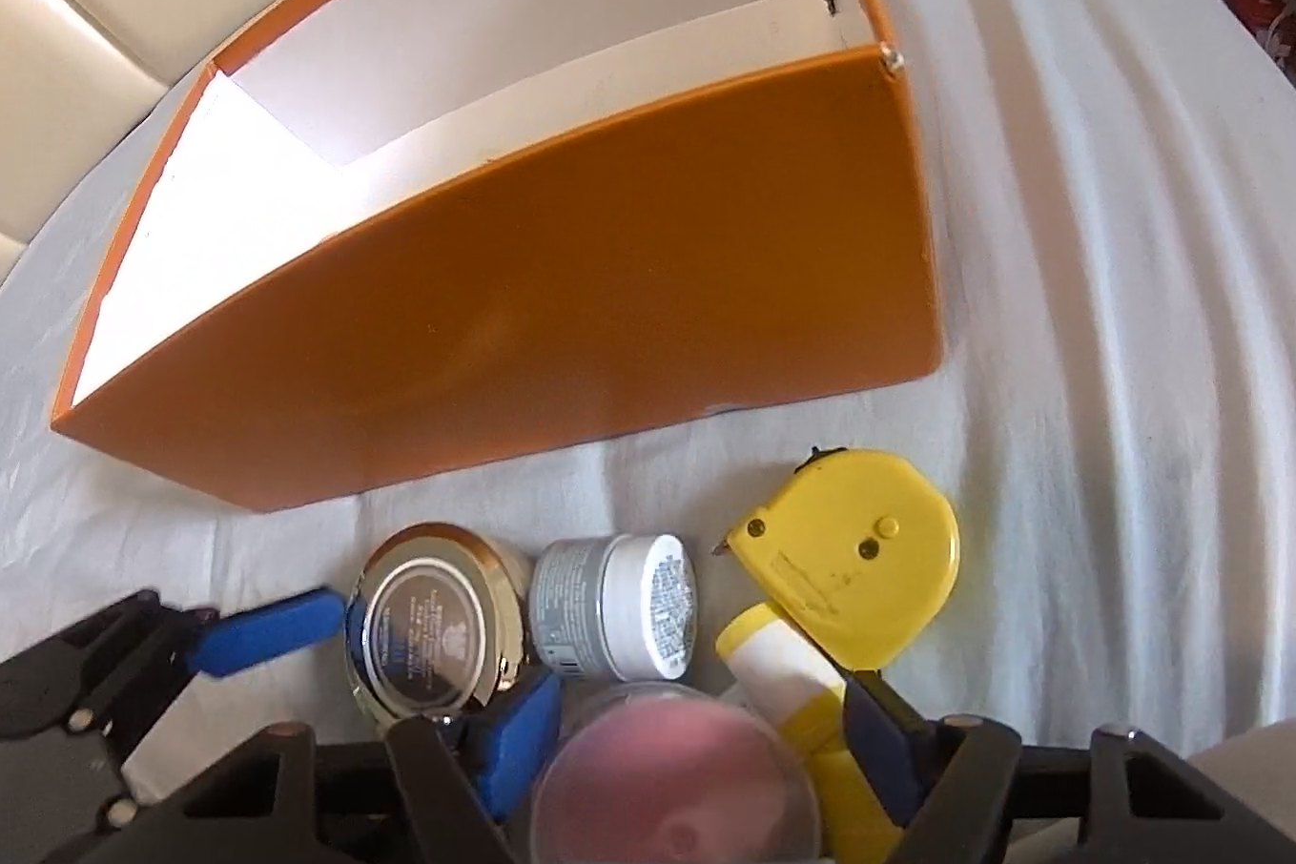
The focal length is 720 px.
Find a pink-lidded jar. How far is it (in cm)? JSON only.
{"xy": [677, 777], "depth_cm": 11.6}
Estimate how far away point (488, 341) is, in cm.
16.2
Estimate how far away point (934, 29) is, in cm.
22.9
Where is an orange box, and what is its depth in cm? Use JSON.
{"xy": [524, 301], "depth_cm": 14.8}
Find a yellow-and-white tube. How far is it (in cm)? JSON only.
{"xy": [772, 664], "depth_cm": 17.1}
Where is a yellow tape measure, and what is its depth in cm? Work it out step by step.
Position in the image: (850, 567)
Opposite edges: (789, 479), (926, 627)
Apparent span = sqrt((926 - 789)^2 + (627 - 479)^2) = 202 px
Actual span: about 5.0 cm
Distance = focal length * actual span / apparent span = 720 * 5.0 / 202 = 17.8 cm
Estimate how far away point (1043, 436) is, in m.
0.178
